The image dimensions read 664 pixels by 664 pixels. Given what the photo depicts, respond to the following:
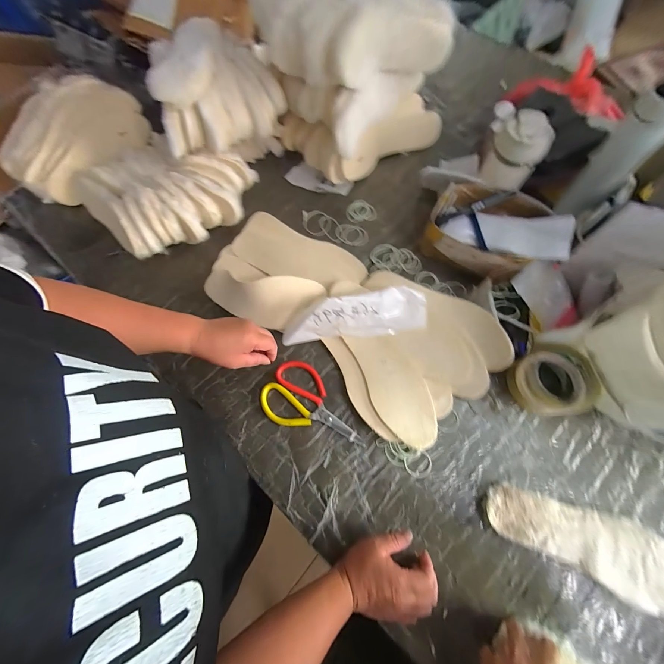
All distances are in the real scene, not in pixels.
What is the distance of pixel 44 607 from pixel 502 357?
0.528 m

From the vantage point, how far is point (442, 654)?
0.389 m

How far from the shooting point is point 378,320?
478 millimetres

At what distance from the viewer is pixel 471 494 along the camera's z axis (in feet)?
1.407

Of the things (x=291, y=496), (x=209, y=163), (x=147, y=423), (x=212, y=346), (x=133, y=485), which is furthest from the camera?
(x=209, y=163)

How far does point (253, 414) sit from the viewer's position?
480 millimetres

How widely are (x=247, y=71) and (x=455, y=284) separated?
0.555m

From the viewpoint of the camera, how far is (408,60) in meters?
0.512

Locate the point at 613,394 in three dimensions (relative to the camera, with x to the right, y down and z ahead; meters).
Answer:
(0.405, 0.090, 0.403)

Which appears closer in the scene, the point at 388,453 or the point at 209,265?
the point at 388,453

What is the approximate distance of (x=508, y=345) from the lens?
17.56 inches

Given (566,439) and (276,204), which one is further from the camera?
(276,204)

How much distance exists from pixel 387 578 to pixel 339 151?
2.287 ft

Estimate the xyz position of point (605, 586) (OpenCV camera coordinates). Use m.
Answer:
(0.363, 0.338, 0.372)

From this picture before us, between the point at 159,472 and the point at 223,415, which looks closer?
the point at 159,472

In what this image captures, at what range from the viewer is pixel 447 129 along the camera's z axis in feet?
2.249

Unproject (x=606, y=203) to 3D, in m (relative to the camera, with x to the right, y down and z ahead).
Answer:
(0.447, -0.210, 0.456)

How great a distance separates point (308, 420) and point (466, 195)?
1.700 ft

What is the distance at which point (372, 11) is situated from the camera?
0.423m

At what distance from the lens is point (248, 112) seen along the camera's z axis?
0.545 metres

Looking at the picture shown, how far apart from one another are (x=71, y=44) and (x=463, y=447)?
134.7 centimetres

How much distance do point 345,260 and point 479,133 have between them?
477 mm

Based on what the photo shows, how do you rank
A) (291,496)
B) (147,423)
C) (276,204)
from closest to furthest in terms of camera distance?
1. (147,423)
2. (291,496)
3. (276,204)
